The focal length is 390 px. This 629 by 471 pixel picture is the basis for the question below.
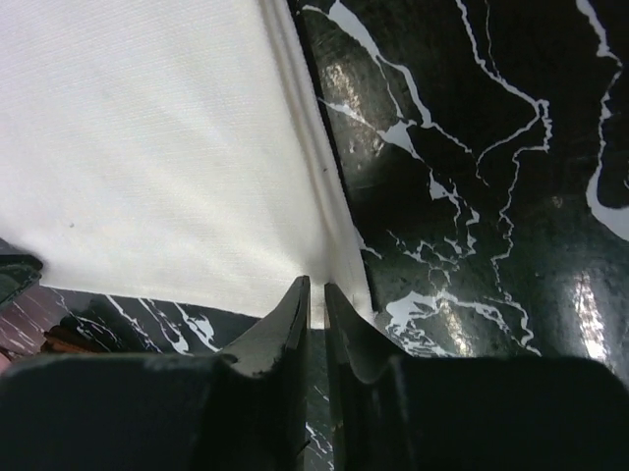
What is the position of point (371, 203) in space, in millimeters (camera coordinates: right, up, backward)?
(18, 12, -129)

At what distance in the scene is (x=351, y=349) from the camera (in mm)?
81

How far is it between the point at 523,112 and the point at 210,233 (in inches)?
4.88

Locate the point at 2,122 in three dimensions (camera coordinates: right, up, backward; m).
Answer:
(-0.148, 0.055, -0.179)

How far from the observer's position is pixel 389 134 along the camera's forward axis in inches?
4.39

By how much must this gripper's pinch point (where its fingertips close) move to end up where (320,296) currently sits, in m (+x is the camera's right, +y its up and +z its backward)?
(0.003, -0.004, -0.010)

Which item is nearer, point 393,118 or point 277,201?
point 393,118

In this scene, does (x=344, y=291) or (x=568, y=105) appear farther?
(x=344, y=291)

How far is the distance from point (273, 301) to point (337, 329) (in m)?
0.025

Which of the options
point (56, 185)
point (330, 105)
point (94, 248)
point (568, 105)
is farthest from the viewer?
point (94, 248)

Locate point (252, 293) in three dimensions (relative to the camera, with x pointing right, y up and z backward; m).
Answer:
(-0.031, -0.026, -0.182)

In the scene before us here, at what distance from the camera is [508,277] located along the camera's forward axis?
0.125m

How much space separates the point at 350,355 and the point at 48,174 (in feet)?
0.622

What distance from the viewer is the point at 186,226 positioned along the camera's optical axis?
17.0cm

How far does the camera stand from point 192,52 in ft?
0.386

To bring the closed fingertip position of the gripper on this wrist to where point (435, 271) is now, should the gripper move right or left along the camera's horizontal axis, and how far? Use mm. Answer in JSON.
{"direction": "right", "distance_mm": 43}

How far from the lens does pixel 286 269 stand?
0.159 metres

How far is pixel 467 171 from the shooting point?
0.109 m

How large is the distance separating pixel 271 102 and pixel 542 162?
0.078 meters

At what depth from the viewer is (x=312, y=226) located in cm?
13.9

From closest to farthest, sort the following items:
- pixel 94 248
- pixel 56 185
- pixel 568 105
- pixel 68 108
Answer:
pixel 568 105, pixel 68 108, pixel 56 185, pixel 94 248

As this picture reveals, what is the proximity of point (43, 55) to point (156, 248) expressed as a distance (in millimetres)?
91

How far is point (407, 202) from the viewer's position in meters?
0.123

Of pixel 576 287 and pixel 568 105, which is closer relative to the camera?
pixel 568 105

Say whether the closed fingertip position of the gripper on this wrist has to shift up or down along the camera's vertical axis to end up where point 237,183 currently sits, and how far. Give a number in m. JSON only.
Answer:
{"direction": "up", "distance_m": 0.040}

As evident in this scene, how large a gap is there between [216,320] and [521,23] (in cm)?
19.8

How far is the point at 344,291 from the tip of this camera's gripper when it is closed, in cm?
1.3
